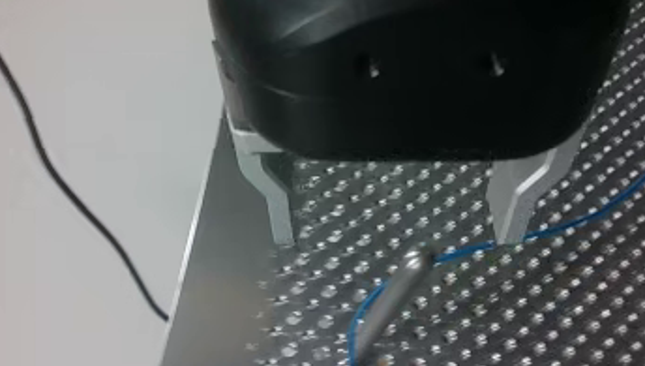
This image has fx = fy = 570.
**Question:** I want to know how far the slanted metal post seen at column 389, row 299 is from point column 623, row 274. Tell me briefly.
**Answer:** Just about 245 mm.

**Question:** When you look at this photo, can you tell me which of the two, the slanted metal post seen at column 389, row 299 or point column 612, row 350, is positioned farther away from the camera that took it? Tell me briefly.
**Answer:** My answer is point column 612, row 350.

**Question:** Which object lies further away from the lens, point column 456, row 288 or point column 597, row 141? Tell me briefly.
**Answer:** point column 597, row 141

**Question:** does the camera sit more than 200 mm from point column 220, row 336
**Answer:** yes

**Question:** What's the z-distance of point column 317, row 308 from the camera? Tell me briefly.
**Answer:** About 360 mm.

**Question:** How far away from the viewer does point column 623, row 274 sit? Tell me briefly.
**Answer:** About 397 mm from the camera.

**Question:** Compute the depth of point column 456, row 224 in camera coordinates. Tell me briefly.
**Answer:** It's about 402 mm away.

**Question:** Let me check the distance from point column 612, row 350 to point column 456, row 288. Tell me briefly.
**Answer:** My estimate is 111 mm.

